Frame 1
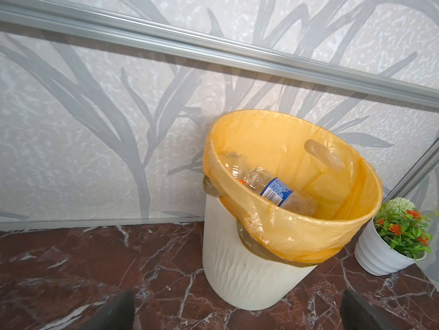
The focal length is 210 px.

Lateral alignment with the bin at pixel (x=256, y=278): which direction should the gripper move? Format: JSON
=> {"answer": "right"}
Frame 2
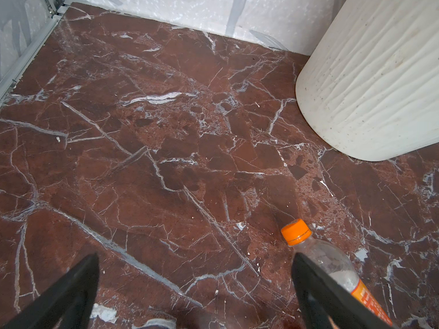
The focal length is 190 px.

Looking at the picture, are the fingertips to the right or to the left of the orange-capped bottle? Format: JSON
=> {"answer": "left"}
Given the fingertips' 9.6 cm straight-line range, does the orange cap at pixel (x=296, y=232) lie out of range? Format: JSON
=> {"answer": true}
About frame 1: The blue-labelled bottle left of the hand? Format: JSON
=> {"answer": false}
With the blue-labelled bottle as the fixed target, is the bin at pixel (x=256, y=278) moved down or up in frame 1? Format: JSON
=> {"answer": "up"}
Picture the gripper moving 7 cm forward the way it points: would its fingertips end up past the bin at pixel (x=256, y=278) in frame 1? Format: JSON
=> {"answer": false}
